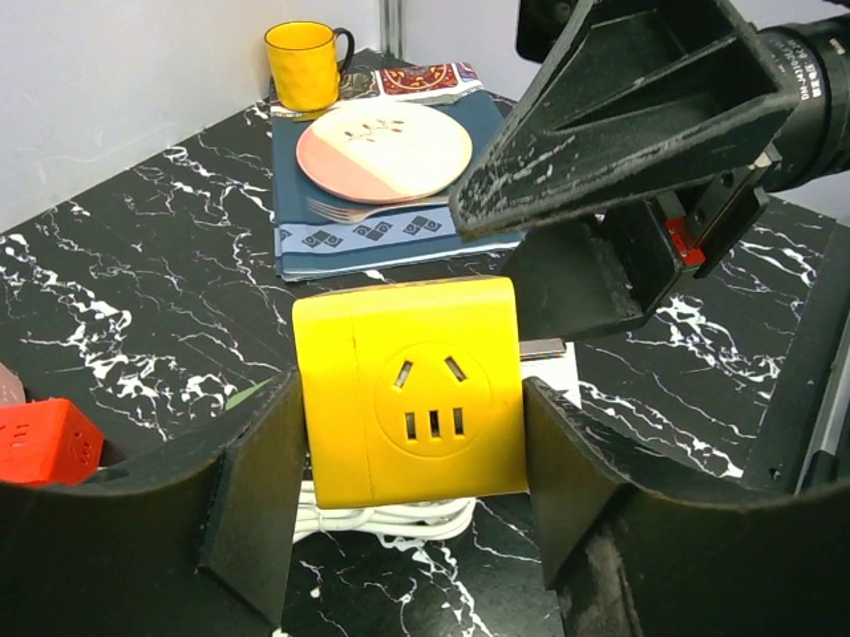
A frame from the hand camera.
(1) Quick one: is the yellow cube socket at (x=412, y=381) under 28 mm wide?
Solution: No.
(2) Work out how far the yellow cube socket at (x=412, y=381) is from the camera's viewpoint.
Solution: 5.3 in.
